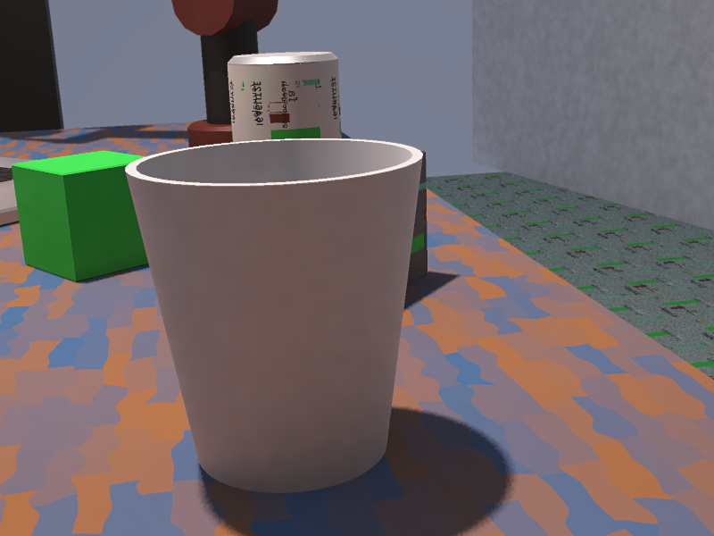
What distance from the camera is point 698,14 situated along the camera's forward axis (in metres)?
3.643

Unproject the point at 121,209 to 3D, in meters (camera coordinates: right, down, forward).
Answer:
(-0.130, -0.032, 0.500)

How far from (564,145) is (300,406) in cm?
457.0

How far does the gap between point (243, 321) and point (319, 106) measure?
36.3 cm

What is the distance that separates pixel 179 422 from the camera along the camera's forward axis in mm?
313

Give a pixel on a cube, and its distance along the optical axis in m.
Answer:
(78, 215), 0.482 m

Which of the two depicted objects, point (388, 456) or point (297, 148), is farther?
point (297, 148)

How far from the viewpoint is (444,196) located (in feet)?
15.126

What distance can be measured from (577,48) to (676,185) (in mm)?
950

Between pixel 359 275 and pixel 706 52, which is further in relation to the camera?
pixel 706 52

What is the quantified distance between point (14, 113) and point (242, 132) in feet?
5.441

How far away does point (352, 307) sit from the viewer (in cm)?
24.8

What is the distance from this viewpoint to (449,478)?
27.0cm

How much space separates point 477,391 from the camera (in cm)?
33.0

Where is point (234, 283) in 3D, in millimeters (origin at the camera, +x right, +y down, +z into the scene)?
(-32, 4, 239)

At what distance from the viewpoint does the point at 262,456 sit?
0.260 metres

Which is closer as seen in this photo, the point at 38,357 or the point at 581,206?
the point at 38,357

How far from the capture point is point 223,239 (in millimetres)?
234
